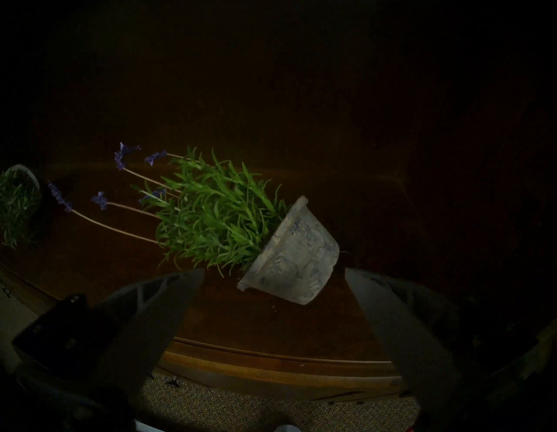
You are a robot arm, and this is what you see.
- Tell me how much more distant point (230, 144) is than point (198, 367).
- Point (230, 144) is farther by 17.5 cm.
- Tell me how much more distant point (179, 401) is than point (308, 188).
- Point (179, 401) is farther by 33.6 cm.
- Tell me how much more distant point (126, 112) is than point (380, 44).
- Point (126, 112) is farther by 10.0 cm.
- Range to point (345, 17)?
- Roughly 20.8 cm.
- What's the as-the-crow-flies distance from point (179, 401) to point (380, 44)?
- Around 113.4 cm, point to point.
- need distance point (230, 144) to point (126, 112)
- approx 19.1 cm
